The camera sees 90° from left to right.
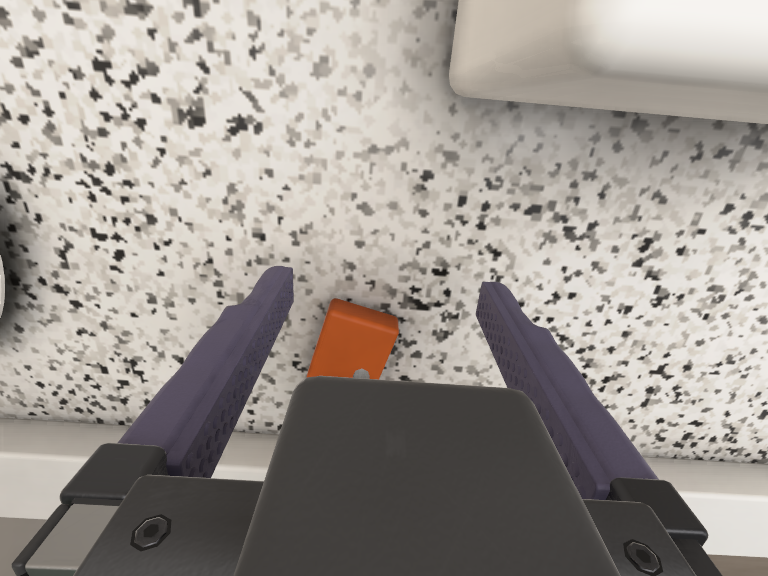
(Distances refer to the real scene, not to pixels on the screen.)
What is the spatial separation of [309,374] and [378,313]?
0.052 metres

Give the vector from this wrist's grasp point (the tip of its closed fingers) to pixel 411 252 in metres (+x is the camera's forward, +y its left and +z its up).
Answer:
(0.036, -0.013, 0.020)

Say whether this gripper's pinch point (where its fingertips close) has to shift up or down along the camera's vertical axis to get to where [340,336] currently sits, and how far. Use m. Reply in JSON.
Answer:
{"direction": "down", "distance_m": 0.024}

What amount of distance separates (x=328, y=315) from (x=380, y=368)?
0.043m

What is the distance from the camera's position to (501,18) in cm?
9.0

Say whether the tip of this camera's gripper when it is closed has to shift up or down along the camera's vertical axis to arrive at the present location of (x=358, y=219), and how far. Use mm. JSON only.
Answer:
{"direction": "up", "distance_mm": 37}

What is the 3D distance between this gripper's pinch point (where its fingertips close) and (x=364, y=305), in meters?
0.051

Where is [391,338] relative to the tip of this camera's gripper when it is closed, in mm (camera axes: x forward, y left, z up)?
(37, -3, -26)

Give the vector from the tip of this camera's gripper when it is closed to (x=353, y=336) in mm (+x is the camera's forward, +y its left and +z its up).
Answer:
(37, 17, -24)

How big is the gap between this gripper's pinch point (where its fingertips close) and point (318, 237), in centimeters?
5.5

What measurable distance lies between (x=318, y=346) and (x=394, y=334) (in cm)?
4.2

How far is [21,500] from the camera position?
0.244 meters

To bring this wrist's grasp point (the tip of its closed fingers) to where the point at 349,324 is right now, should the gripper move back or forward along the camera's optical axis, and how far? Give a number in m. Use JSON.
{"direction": "forward", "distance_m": 0.034}

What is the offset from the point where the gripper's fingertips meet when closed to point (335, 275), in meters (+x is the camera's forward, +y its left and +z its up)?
(0.041, 0.028, 0.008)

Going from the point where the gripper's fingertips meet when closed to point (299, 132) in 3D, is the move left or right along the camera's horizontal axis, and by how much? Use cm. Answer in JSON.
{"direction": "left", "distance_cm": 4.1}

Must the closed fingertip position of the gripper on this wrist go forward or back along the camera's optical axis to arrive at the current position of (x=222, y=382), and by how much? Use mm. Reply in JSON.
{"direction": "back", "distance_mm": 74}

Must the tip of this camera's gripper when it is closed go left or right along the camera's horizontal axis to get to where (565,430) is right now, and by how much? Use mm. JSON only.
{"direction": "right", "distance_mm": 41}

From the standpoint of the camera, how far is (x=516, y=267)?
0.208 meters

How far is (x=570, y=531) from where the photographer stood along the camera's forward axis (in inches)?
1.31

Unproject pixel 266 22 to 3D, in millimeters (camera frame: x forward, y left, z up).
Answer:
(161, 49, 111)
